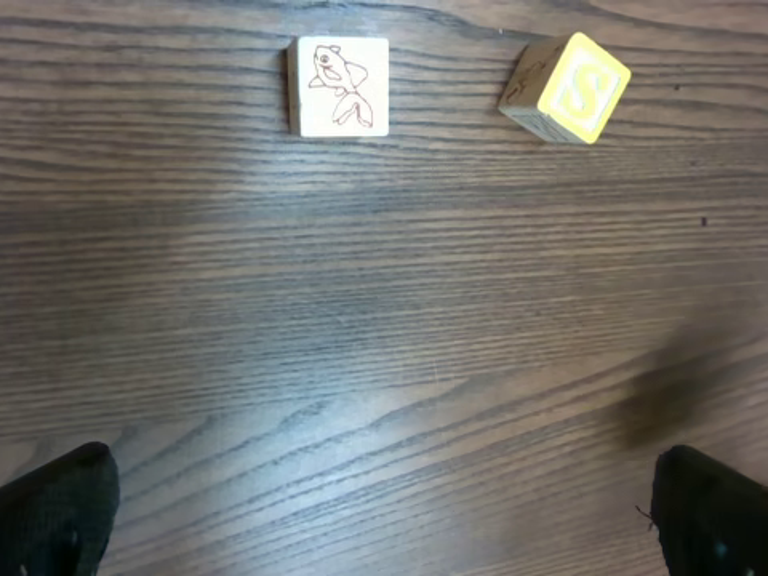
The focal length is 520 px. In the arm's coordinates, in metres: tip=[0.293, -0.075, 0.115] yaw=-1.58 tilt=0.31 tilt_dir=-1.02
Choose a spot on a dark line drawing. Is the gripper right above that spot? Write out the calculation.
Dark line drawing: pixel (340, 77)
Spot straight below the gripper: (295, 285)
Error right in the picture ≈ 0.012 m
Error up in the picture ≈ 0.076 m
Picture right, in the arm's axes = (cos(yaw), sin(yaw)) = (cos(-1.58), sin(-1.58)) = (-0.009, -1.000)
Picture up, in the arm's axes = (-sin(yaw), cos(yaw)) = (1.000, -0.009)
Move = error right × picture right + error up × picture up = 0.012 × (-0.009, -1.000) + 0.076 × (1.000, -0.009) = (0.076, -0.013) m
Goal = tip + move = (0.293, -0.075) + (0.076, -0.013) = (0.369, -0.088) m
Distance to move = √(0.076² + (-0.013)²) = 0.077 m
Lined up (within 0.02 m)? 0.077 ≥ 0.02, so no
